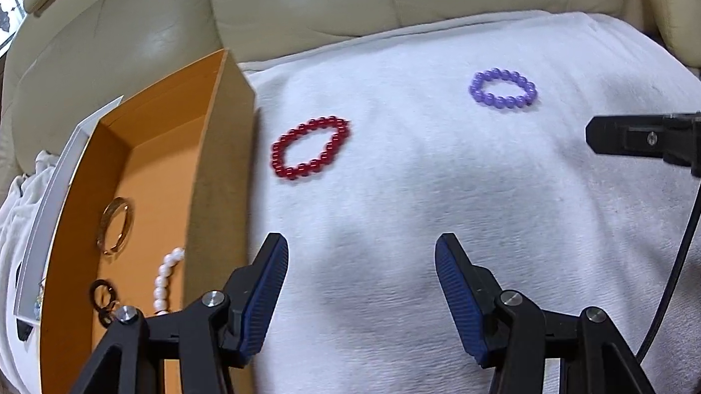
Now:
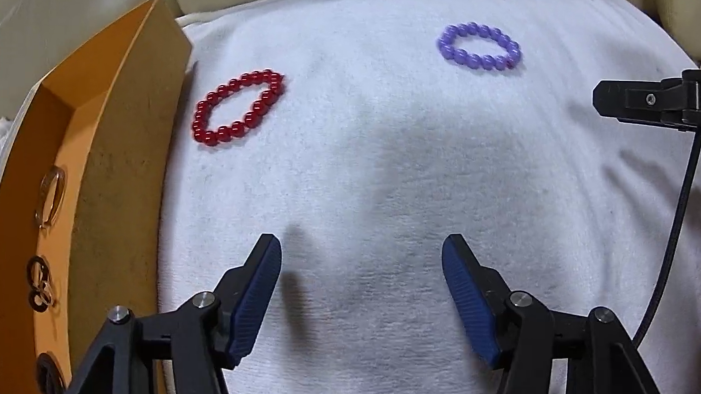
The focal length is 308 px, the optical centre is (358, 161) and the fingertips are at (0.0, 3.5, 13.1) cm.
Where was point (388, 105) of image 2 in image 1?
[438, 143]
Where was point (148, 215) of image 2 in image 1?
[237, 238]
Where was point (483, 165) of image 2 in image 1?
[513, 183]
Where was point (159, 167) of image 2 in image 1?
[243, 198]
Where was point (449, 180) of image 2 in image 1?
[489, 196]
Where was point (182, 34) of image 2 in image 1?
[246, 82]
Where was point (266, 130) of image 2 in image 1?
[340, 166]
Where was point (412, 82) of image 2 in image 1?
[453, 122]
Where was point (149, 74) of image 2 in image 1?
[230, 118]
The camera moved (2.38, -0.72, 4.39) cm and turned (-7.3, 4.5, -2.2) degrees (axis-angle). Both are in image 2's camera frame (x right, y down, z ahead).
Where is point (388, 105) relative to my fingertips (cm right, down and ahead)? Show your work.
Same point in image 1: (438, 143)
Lens distortion: too large to triangulate
Estimated depth ≈ 17.2 cm
Right of the camera = (x - centre x) × depth / focal length = (388 - 358) × 17.2 / 308 = 1.7 cm
Down from the camera = (y - centre y) × depth / focal length = (105 - 161) × 17.2 / 308 = -3.1 cm
Offset = (right, down, depth) - fingertips = (1.7, -3.1, 17.2) - (0.0, 3.5, 13.1) = (1.7, -6.6, 4.1) cm
Between the fingers? no
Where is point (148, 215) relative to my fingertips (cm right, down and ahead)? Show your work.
Same point in image 1: (237, 238)
Lens distortion: too large to triangulate
Estimated depth ≈ 14.2 cm
Right of the camera ≈ -11.8 cm
Down from the camera ≈ 3.0 cm
Offset = (right, down, depth) - fingertips = (-11.8, 3.0, 14.2) - (0.0, 3.5, 13.1) = (-11.8, -0.5, 1.1) cm
Between the fingers? no
